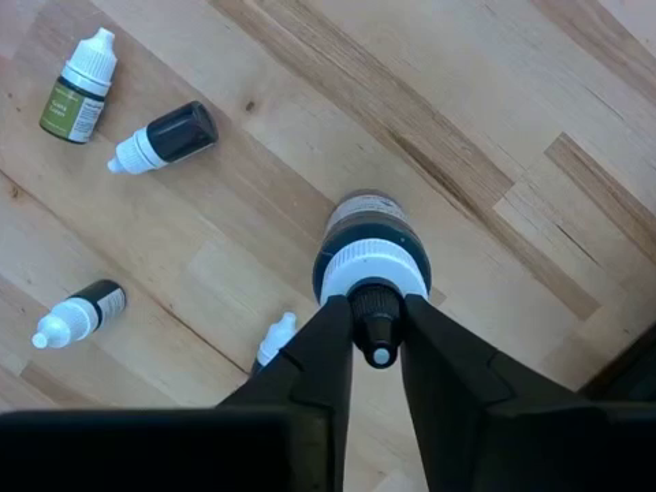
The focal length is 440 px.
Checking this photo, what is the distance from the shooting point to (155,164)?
0.621 feet

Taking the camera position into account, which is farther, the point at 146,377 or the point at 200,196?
the point at 146,377

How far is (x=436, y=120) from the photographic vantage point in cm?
18.7

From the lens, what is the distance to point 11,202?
0.213 metres

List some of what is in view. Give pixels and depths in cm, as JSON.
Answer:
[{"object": "green-labelled bottle", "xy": [81, 84], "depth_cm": 18.0}, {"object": "small upright dropper bottle", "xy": [372, 260], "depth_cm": 11.1}]

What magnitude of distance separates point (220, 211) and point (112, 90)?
70 millimetres

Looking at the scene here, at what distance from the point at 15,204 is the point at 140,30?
102mm

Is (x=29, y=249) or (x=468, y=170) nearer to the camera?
(x=468, y=170)

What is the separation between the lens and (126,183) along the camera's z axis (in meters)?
0.206

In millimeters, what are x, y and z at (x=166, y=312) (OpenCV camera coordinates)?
(-80, 33, 221)

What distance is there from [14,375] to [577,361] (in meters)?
0.286

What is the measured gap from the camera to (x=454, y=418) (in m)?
0.068

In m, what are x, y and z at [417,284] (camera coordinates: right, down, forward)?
(0.022, 0.010, 0.110)

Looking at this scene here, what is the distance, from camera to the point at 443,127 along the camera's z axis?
0.615ft

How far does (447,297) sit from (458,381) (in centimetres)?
14.5

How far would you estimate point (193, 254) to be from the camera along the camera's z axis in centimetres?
21.2

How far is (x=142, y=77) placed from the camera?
193mm
